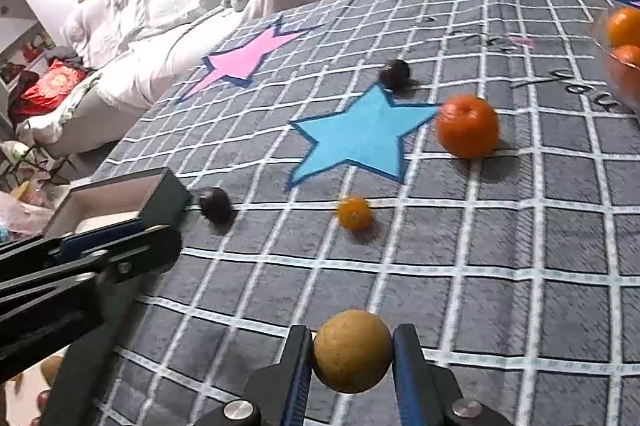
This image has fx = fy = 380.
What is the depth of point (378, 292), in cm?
18.8
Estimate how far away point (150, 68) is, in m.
1.26
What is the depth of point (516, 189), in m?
0.20
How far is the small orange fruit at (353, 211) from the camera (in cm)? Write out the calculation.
Physical size: about 2.2 cm
Endpoints: (349, 196), (360, 233)
Size in pixels = sqrt((360 - 349)^2 + (233 - 196)^2) = 39 px
Distance from the camera = focal length * physical size / size in pixels = 380 * 2.2 / 39 = 21.4 cm
